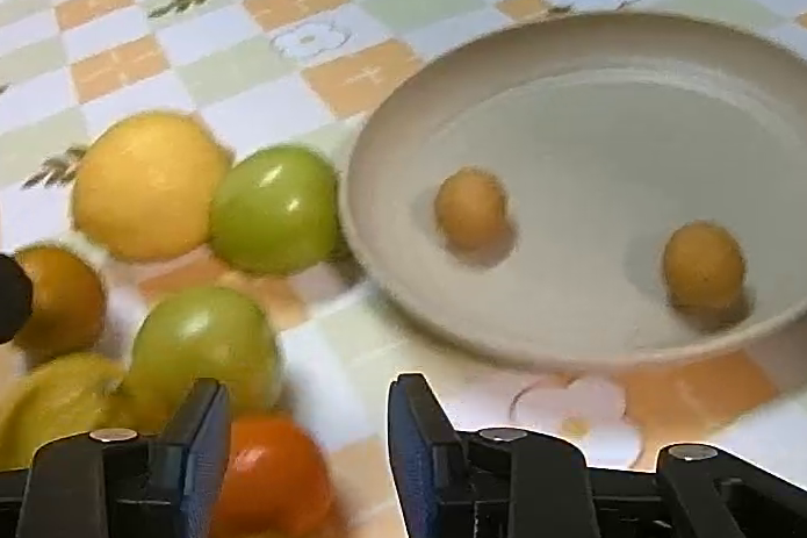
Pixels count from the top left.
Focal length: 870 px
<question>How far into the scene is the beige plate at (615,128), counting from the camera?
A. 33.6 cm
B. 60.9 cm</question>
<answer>A. 33.6 cm</answer>
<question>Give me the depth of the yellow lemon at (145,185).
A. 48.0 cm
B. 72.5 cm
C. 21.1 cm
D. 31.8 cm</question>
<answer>D. 31.8 cm</answer>
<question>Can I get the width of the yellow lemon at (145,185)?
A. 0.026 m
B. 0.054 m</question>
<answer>B. 0.054 m</answer>
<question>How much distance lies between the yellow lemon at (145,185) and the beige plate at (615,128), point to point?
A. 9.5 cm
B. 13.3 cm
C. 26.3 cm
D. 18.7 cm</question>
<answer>D. 18.7 cm</answer>
